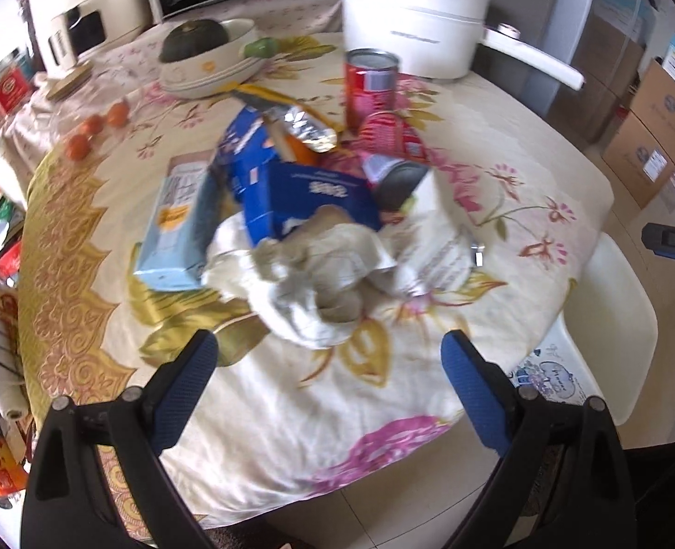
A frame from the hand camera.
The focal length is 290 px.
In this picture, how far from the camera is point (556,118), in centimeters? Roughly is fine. Around 41 centimeters
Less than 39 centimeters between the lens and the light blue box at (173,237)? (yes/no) Yes
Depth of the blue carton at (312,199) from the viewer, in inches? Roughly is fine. Around 7 inches
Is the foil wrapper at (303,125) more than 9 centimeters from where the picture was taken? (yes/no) Yes
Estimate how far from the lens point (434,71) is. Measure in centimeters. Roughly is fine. Around 31 centimeters
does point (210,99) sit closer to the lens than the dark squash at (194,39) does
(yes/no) No
